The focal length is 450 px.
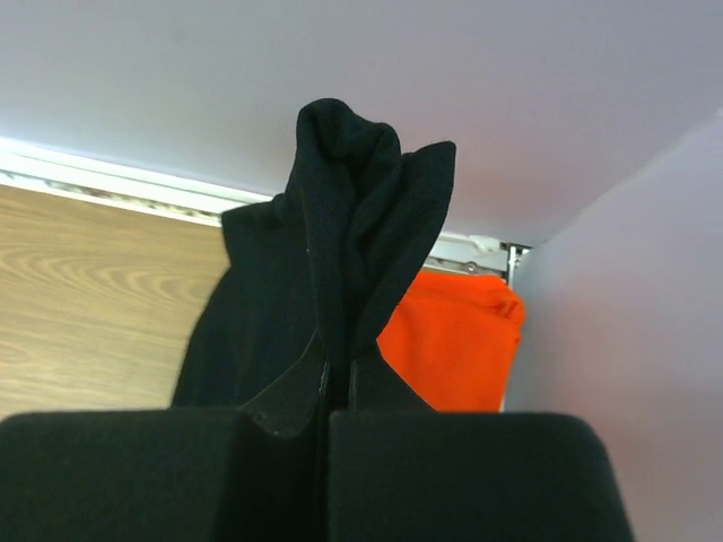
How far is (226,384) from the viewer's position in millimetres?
339

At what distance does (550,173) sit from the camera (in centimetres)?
31.8

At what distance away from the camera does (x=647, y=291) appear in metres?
0.28

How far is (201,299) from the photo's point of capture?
370 millimetres

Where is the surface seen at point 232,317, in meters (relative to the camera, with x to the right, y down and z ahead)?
(-0.105, 0.035, 0.356)

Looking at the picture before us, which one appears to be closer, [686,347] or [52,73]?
[686,347]

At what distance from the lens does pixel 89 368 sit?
1.130ft

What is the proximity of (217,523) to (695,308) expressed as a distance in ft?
0.91

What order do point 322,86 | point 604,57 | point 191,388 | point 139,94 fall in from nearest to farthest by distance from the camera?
point 604,57, point 322,86, point 139,94, point 191,388

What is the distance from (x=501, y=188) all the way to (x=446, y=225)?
0.08m

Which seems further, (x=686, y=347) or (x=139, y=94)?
(x=139, y=94)

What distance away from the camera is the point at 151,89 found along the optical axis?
295 mm

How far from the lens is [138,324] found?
35.8 cm

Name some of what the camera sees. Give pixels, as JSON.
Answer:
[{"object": "black t-shirt", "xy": [328, 282]}]

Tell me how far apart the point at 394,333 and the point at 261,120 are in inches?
7.57

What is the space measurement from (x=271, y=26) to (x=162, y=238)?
21.6cm

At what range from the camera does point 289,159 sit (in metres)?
0.35

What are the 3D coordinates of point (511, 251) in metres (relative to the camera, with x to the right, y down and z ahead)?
(0.145, -0.023, 0.439)
